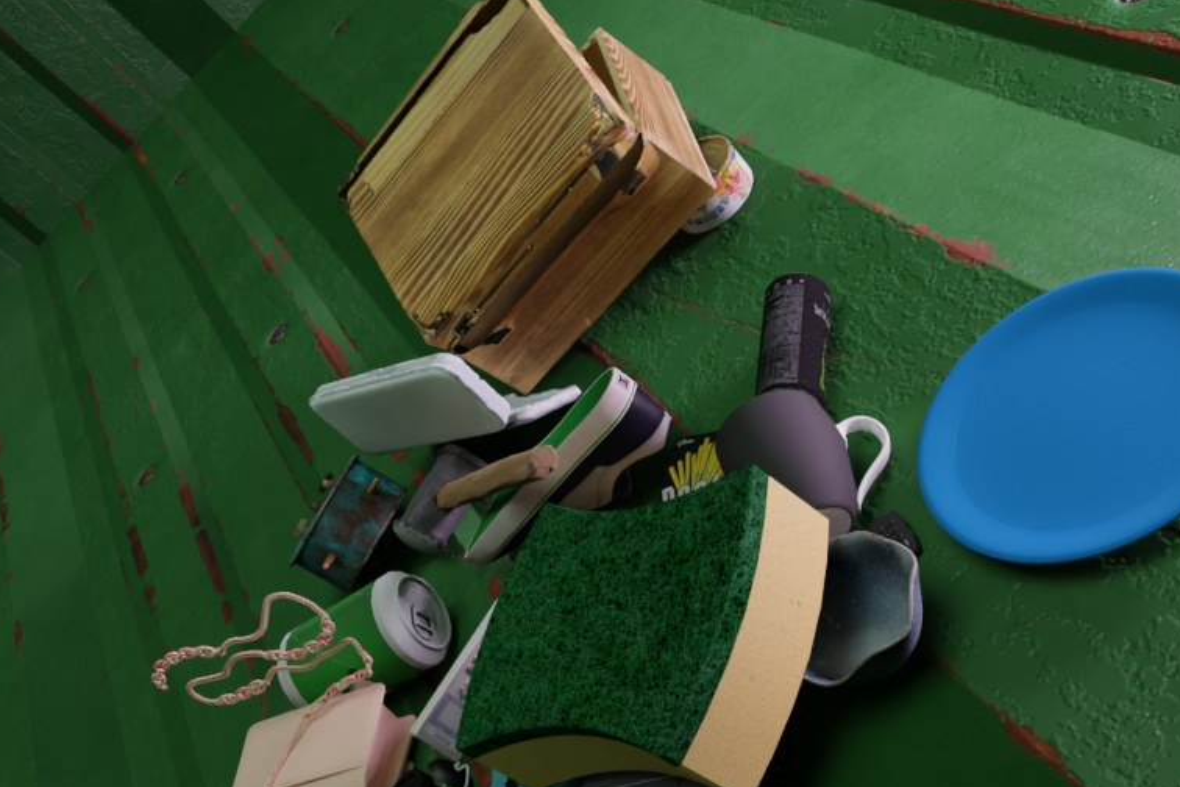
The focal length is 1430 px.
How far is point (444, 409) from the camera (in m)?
1.267
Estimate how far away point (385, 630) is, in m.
1.180
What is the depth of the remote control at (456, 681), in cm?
112.9
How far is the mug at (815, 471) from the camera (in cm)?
100.4
